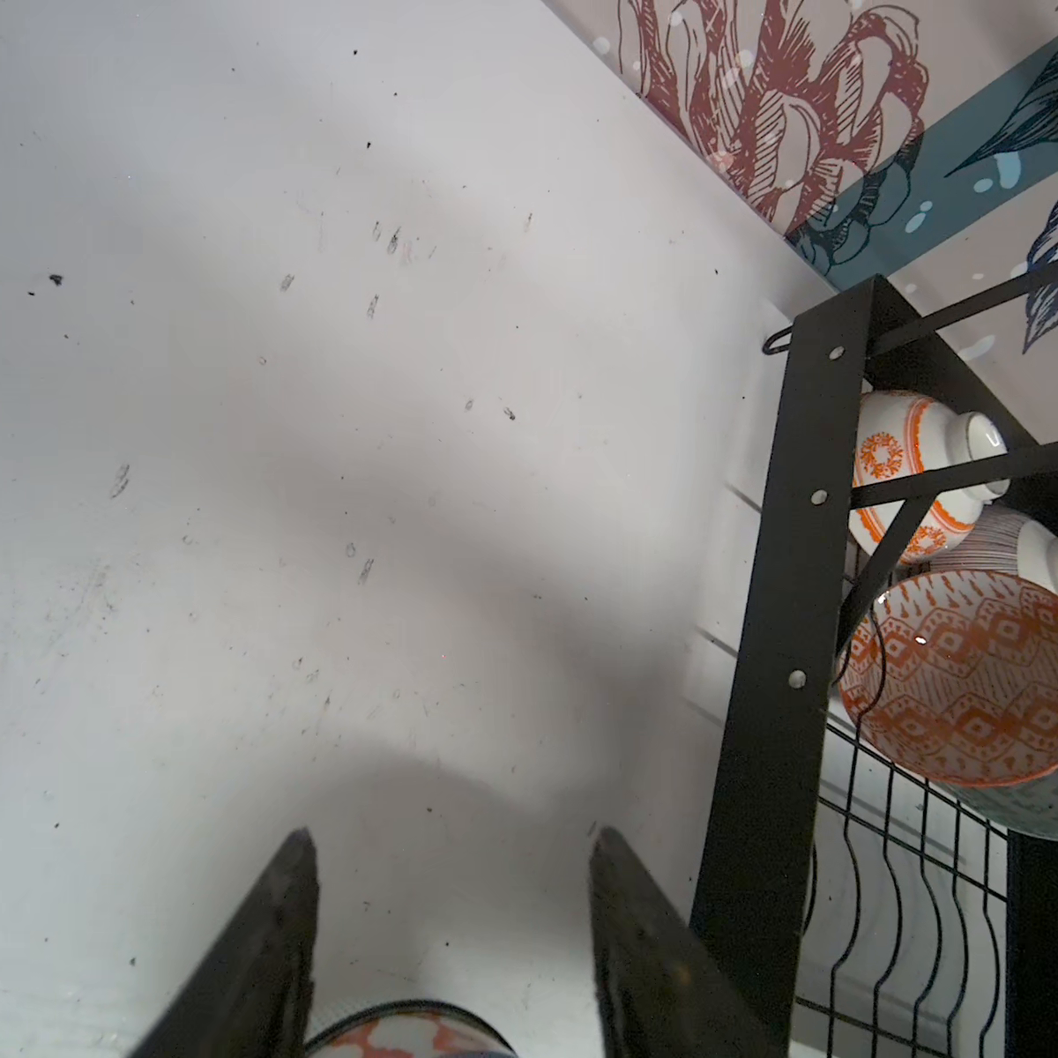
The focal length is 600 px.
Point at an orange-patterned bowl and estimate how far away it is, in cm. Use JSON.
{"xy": [991, 707], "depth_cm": 33.8}
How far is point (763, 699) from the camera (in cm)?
28.7
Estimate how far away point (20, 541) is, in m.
0.203
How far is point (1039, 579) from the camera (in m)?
0.375
